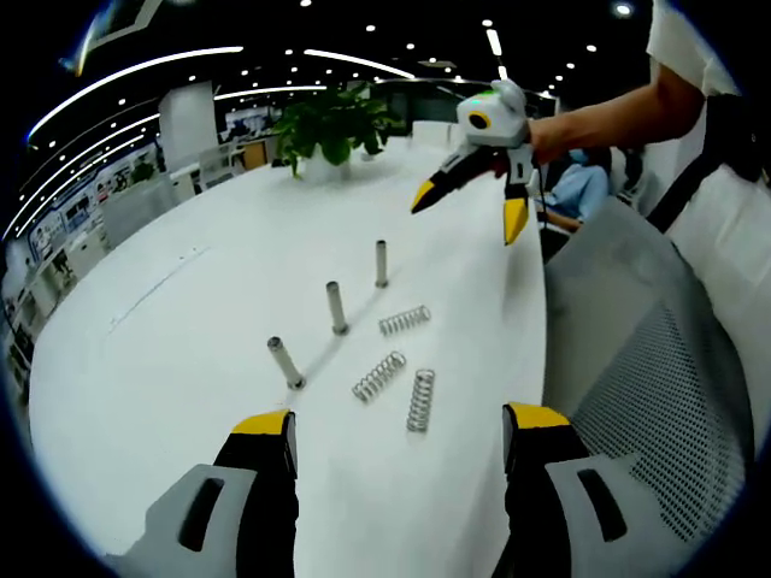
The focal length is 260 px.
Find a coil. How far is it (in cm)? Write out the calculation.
Location: (400, 322)
Opposite edges: (380, 329), (429, 312)
Size in the image = √((429 − 380)² + (329 − 312)²) = 52 px
Actual size ≈ 5.6 cm
Depth = focal length × actual size / size in the image = 260 × 5.6 / 52 = 28.0 cm
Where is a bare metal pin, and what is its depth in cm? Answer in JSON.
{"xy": [295, 382], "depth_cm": 19.7}
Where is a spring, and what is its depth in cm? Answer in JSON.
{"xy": [368, 388], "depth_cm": 20.3}
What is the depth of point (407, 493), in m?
0.138
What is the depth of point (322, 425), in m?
0.177
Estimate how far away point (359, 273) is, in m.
0.327
